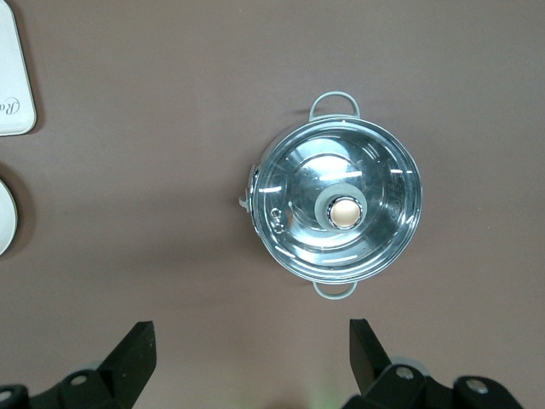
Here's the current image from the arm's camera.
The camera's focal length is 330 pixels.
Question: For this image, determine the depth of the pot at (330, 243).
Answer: It's roughly 532 mm from the lens.

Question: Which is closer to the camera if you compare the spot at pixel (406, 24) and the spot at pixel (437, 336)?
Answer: The spot at pixel (406, 24) is nearer the lens.

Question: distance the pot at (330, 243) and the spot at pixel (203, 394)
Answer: 430 mm

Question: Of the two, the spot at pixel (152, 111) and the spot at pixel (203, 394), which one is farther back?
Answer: That's the spot at pixel (203, 394).

